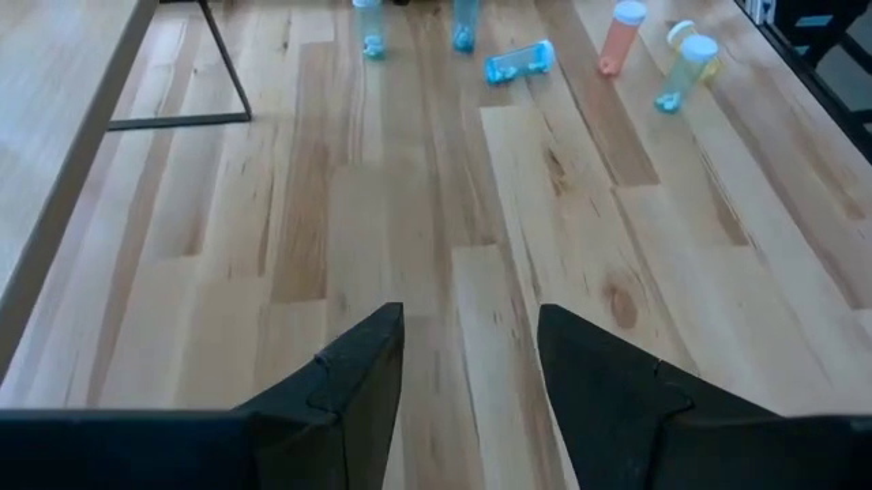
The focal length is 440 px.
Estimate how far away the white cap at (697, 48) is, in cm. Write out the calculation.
Physical size ≈ 2.7 cm
Edge pixels: (681, 48), (717, 48)
Size in pixels = 717 - 681 = 36 px
Depth = focal length * physical size / size in pixels = 440 * 2.7 / 36 = 33.0 cm
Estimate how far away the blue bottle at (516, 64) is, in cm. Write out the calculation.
Physical size ≈ 6.7 cm
Edge pixels: (485, 75), (554, 52)
Size in pixels = sqrt((554 - 485)^2 + (75 - 52)^2) = 73 px
Depth = focal length * physical size / size in pixels = 440 * 6.7 / 73 = 40.4 cm
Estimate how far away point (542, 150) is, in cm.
36.8
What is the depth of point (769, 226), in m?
0.330
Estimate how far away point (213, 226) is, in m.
0.324
